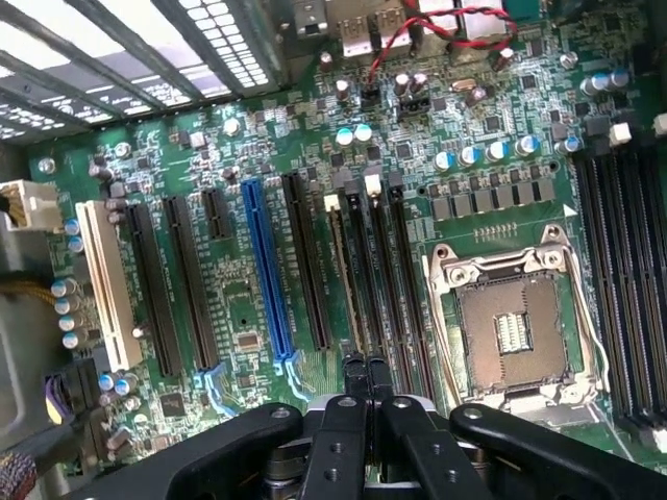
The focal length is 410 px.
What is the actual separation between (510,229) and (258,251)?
0.13 m

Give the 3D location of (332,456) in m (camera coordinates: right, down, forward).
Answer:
(0.000, 0.040, 0.081)

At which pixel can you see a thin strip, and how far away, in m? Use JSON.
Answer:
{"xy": [346, 276], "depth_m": 0.207}

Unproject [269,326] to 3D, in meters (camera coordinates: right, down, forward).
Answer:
(-0.031, 0.036, 0.204)

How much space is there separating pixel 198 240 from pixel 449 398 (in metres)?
0.15

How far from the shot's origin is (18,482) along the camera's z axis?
14.5 centimetres

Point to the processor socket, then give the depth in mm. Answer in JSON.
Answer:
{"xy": [515, 326], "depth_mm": 206}

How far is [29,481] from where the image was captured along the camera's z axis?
14.7 centimetres

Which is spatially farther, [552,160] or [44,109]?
[552,160]

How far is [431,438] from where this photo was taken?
0.09 meters

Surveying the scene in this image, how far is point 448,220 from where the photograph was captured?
20.6 cm

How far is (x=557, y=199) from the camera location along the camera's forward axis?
0.20 metres

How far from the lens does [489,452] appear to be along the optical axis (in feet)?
0.32

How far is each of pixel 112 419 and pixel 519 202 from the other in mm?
240

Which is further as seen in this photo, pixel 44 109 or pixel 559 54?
pixel 559 54

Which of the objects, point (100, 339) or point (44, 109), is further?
point (100, 339)

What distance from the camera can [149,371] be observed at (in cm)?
21.8

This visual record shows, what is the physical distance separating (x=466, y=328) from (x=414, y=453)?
13.4 cm

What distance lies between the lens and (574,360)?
0.21 m
